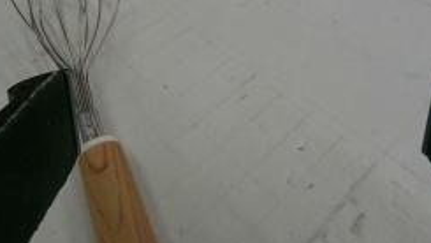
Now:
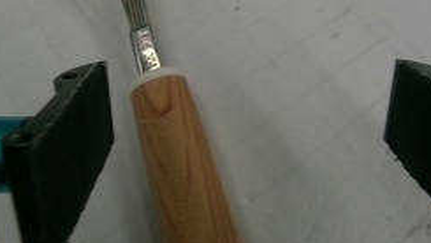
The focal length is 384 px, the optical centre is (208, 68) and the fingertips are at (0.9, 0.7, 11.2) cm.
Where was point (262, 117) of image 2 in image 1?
[188, 167]
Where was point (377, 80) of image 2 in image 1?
[278, 126]
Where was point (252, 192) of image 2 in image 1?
[181, 228]
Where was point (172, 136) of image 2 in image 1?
[107, 186]
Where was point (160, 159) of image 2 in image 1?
[99, 206]
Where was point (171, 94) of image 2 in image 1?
[107, 155]
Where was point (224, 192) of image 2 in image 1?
[151, 226]
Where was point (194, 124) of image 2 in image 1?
[125, 175]
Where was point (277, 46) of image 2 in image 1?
[198, 111]
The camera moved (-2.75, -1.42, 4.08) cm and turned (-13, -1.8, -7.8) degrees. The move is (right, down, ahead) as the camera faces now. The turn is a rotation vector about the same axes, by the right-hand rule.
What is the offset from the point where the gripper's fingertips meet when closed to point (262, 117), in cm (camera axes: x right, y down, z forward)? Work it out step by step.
Match in image 1: (188, 167)
Lens distortion: small
With the camera's turn undone = (188, 167) rotated by (13, 1.8, 7.8) degrees = (194, 75)
Disparity in x = 194 - 262 = -68 px
Pixels from centre = 194 - 208 = -14 px
Depth = (focal length * move right - pixels from centre * move ahead) / disparity = (384 * (-2.75) - (-14) * 4.08) / (-68) = (-1056 - (-57.12)) / (-68) = -998.88 / (-68) = 14.7 cm
Right of the camera = (x - centre x) * depth / focal length = (262 - 208) * 14.7 / 384 = 2.1 cm
Down from the camera = (y - centre y) * depth / focal length = (117 - 68) * 14.7 / 384 = 1.9 cm
From the fingertips = (right, down, depth) - fingertips = (2.1, 1.9, 14.7) - (0.9, 0.7, 11.2) = (1.2, 1.2, 3.5) cm
If I closed now, would that point be between the fingertips? no
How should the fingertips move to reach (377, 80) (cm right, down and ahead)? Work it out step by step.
Match in image 1: (278, 126)
Lens distortion: small
With the camera's turn undone = (278, 126) rotated by (13, 1.8, 7.8) degrees = (287, 48)
Disparity in x = 287 - 377 = -90 px
Pixels from centre = 287 - 208 = 79 px
Depth = (focal length * move right - pixels from centre * move ahead) / disparity = (384 * (-2.75) - 79 * 4.08) / (-90) = (-1056 - 322.32) / (-90) = -1378.32 / (-90) = 15.3 cm
Right of the camera = (x - centre x) * depth / focal length = (377 - 208) * 15.3 / 384 = 6.7 cm
Down from the camera = (y - centre y) * depth / focal length = (80 - 68) * 15.3 / 384 = 0.5 cm
From the fingertips = (right, down, depth) - fingertips = (6.7, 0.5, 15.3) - (0.9, 0.7, 11.2) = (5.8, -0.2, 4.1) cm
If I closed now, would that point be between the fingertips? no
